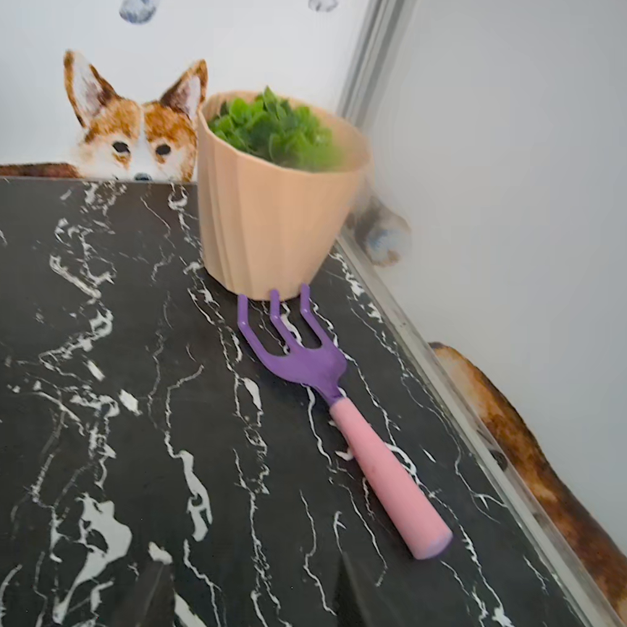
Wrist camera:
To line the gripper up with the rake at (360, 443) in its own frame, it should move 0.066 meters right and 0.091 meters down.
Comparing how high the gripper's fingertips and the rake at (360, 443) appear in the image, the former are lower.
